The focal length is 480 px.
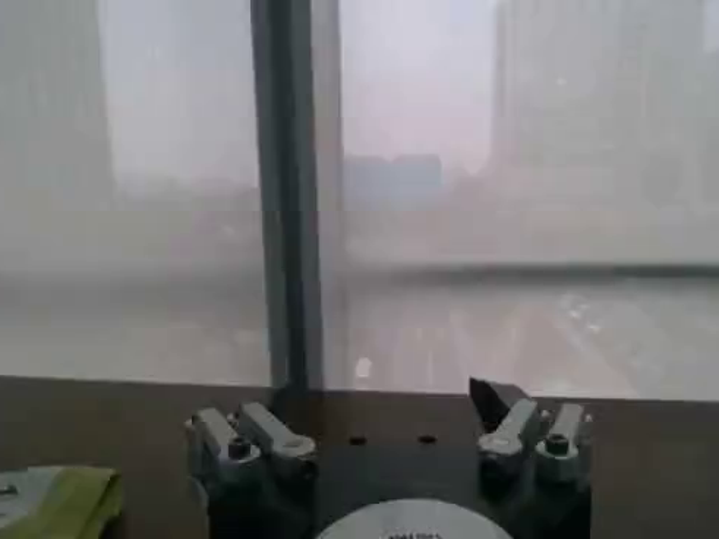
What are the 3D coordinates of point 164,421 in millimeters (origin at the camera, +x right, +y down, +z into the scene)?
(-257, 200, 623)

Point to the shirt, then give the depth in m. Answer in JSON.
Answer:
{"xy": [27, 500], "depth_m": 0.406}

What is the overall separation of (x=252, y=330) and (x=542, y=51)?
67.7cm

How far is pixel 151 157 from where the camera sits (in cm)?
83.6

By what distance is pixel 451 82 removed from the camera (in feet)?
2.553

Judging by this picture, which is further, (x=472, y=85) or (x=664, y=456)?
(x=472, y=85)

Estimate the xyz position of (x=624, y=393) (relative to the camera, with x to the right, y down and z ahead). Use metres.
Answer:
(0.460, 0.215, 0.820)

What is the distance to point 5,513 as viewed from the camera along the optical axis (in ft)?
1.287

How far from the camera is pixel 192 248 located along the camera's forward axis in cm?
85.9

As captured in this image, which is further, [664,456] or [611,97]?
[611,97]

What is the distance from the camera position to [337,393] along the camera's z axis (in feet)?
2.283

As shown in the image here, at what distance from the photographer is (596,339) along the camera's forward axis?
0.815 m

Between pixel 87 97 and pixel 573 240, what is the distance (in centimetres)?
86.7

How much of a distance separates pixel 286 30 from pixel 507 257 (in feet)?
1.732

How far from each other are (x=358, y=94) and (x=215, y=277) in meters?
0.405

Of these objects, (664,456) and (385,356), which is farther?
(385,356)

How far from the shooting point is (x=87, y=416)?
2.086ft

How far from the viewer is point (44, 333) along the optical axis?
2.934 feet
